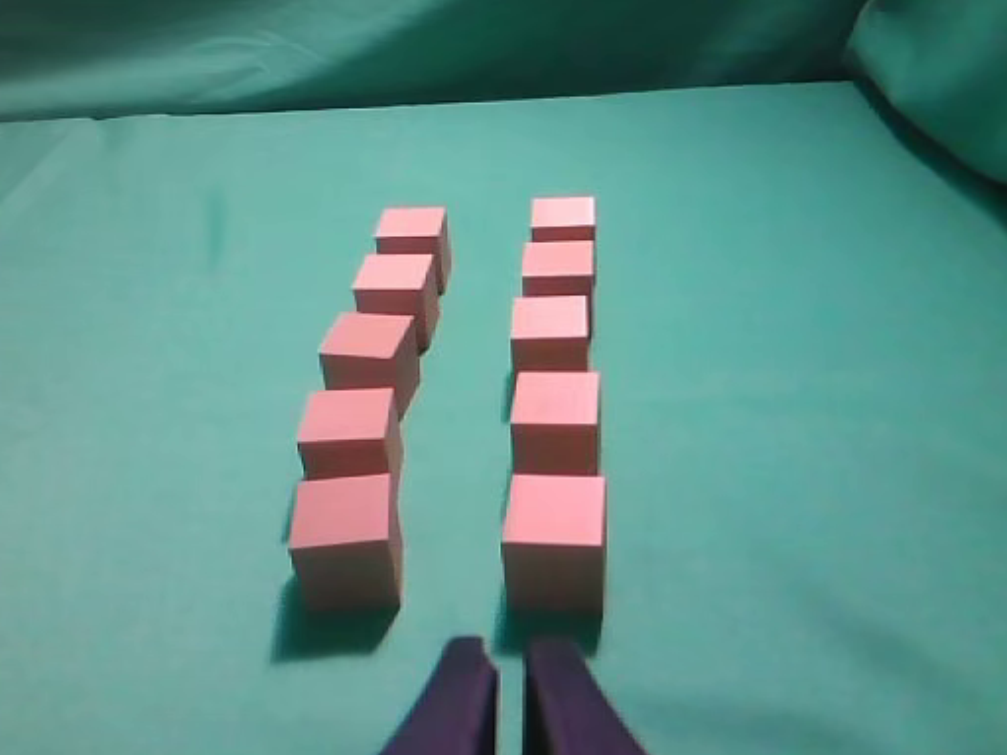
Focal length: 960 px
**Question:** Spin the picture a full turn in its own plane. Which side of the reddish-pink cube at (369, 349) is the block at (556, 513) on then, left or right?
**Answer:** Right.

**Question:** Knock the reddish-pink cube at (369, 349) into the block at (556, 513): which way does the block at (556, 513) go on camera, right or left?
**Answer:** Right.

